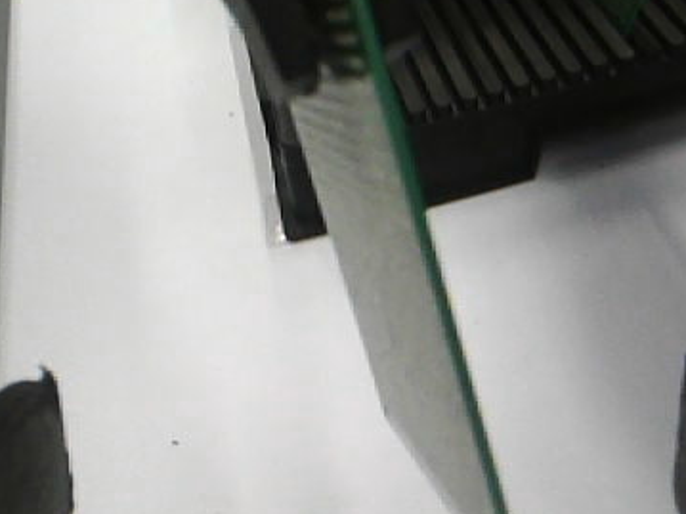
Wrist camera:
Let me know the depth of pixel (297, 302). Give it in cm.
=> From the look of it, pixel (297, 302) is 32.0 cm from the camera.
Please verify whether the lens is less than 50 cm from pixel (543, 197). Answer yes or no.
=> Yes
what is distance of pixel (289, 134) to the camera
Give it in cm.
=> Measured from the camera, pixel (289, 134) is 32.4 cm away.
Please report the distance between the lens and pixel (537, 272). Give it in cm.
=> The camera's distance to pixel (537, 272) comes out to 31.5 cm.
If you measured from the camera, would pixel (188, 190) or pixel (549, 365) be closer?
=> Weighing pixel (188, 190) against pixel (549, 365) for camera distance, the nearer is pixel (549, 365).
